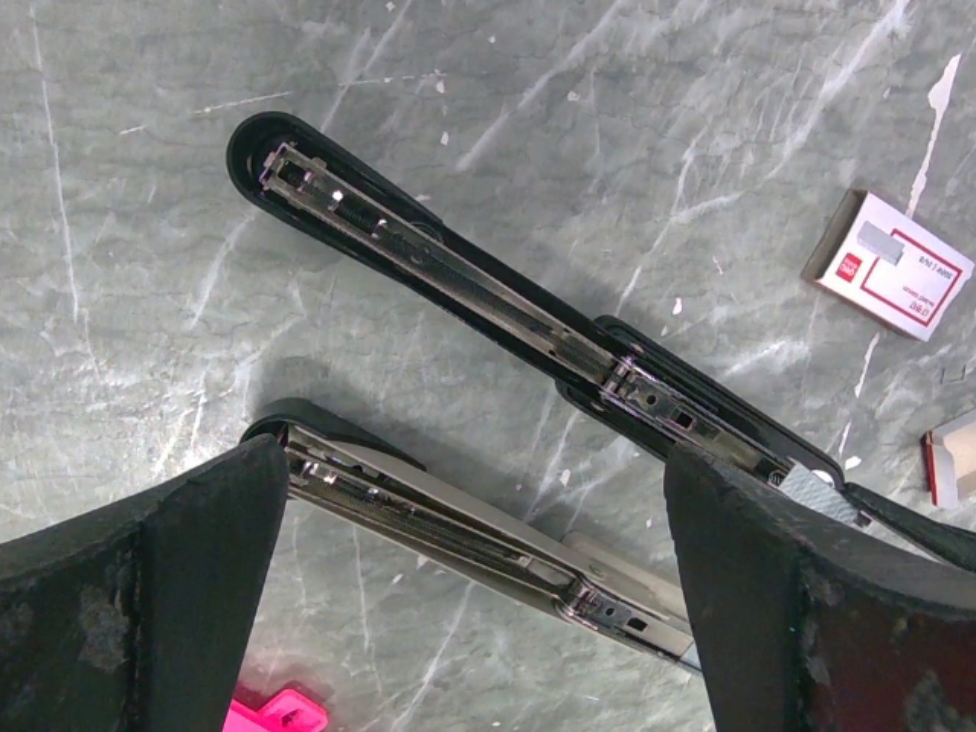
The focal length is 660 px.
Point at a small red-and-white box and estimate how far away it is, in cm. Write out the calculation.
Position in the image: (885, 266)
Edges: (866, 310), (915, 223)
Size in the image = sqrt((915 - 866)**2 + (310 - 223)**2) = 100 px
Physical size ~ 3.9 cm
Depth = focal length * physical size / size in the image = 660 * 3.9 / 100 = 25.7 cm
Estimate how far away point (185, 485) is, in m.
0.107
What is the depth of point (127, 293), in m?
0.210
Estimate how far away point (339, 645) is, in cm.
27.3
